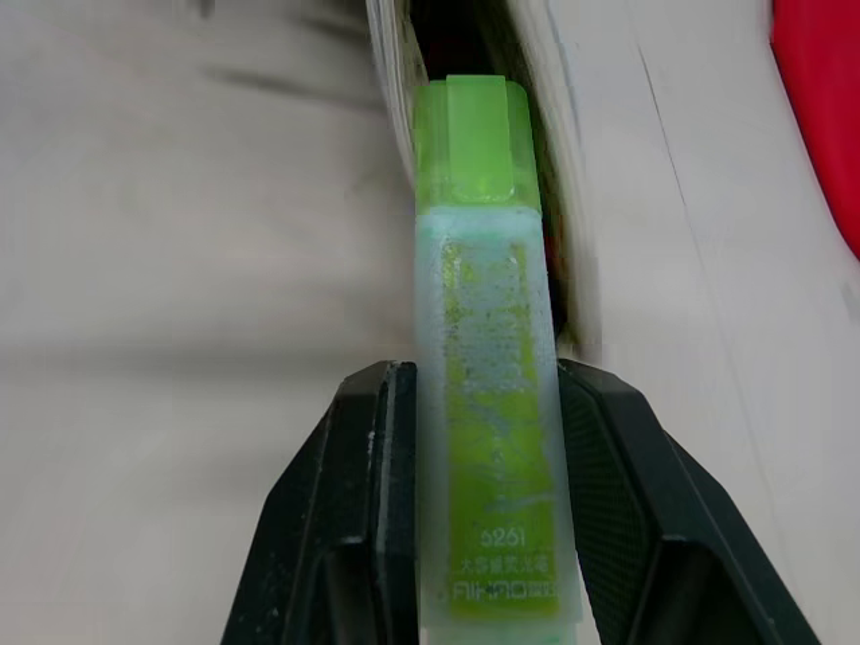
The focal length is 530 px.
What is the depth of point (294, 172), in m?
0.18
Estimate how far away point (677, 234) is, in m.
0.28
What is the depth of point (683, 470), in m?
0.06
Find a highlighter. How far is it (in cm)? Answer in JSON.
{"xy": [483, 403], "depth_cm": 8.4}
